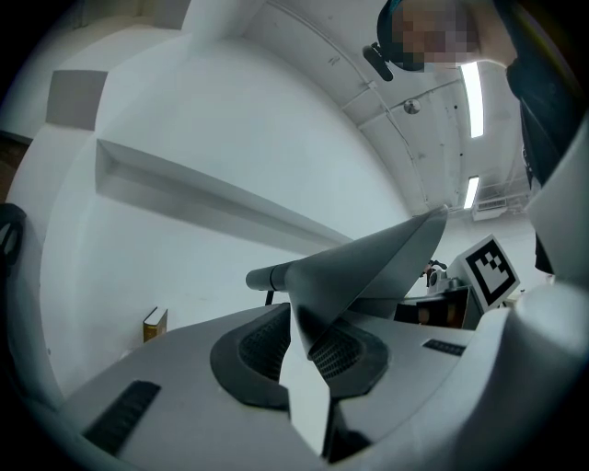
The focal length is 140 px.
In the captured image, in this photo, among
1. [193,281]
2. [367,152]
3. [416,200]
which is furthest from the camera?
[416,200]

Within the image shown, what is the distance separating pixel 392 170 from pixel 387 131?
860 mm

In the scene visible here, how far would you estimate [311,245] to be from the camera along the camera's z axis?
2.919 ft

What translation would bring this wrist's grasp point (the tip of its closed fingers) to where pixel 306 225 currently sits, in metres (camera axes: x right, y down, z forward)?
(0.055, -0.107, 0.676)

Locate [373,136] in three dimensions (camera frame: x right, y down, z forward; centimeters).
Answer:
(109.1, -139.6, 157.0)

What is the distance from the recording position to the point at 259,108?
22.77 inches

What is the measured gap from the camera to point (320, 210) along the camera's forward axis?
0.75 meters

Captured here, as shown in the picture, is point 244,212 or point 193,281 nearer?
point 193,281

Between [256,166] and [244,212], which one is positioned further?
[244,212]

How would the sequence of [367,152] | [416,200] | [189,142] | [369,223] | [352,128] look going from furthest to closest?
[416,200] → [367,152] → [352,128] → [369,223] → [189,142]

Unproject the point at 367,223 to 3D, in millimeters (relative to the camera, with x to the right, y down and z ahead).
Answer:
(623, -106, 1126)

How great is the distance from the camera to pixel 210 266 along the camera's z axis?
516mm

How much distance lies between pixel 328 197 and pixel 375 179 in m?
1.09

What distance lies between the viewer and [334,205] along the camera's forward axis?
838mm

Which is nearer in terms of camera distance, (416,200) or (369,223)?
(369,223)

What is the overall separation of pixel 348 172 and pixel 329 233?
573mm

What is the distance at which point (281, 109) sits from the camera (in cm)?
67.7

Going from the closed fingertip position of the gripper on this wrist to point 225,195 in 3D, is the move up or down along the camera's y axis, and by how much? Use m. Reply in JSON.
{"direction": "up", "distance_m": 0.227}

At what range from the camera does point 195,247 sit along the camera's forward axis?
491mm

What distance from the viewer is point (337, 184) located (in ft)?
2.96

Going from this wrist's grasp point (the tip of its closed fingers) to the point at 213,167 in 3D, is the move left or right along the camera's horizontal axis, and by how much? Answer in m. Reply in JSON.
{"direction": "left", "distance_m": 0.304}

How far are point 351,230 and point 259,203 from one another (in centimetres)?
64.5

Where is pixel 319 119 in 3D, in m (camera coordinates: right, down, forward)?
(0.195, -0.950, 0.932)

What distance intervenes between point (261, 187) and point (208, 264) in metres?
0.39

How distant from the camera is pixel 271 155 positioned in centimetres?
59.3

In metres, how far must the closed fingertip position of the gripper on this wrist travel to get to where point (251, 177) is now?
0.53

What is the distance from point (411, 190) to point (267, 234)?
322.2 centimetres
